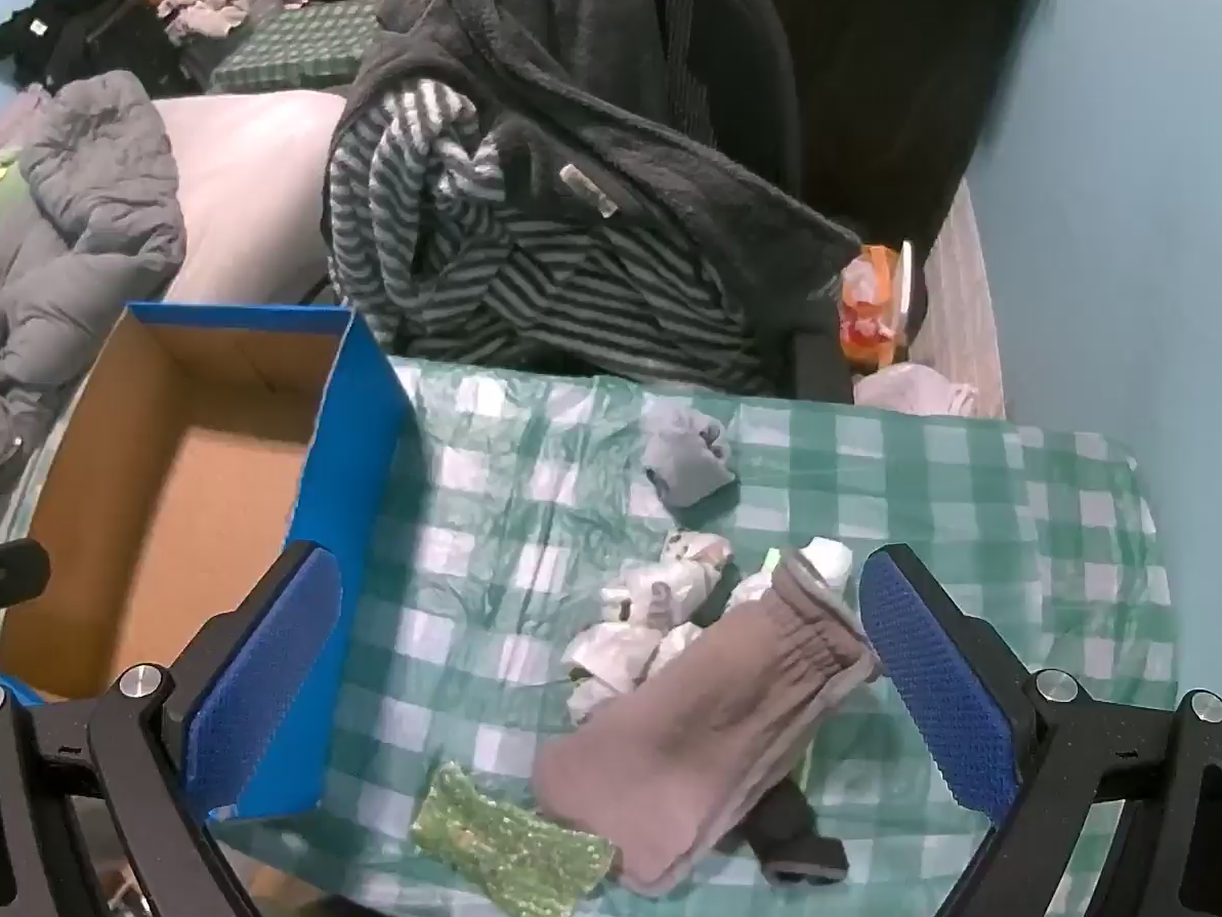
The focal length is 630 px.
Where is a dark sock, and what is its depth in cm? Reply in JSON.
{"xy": [796, 838], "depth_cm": 25.3}
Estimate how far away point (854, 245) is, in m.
0.52
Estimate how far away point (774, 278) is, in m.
0.54
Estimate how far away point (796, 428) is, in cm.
43.0
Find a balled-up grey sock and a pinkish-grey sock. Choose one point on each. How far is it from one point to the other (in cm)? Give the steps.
Balled-up grey sock: pixel (688, 464), depth ≈ 37.7 cm
Pinkish-grey sock: pixel (709, 725), depth ≈ 27.5 cm
Offset in the image plane ≈ 11.9 cm
Depth offset = 37.7 - 27.5 = 10.2 cm
Total distance = sqrt(offset in the image plane^2 + depth offset^2) = sqrt(11.9^2 + 10.2^2) = 15.7 cm
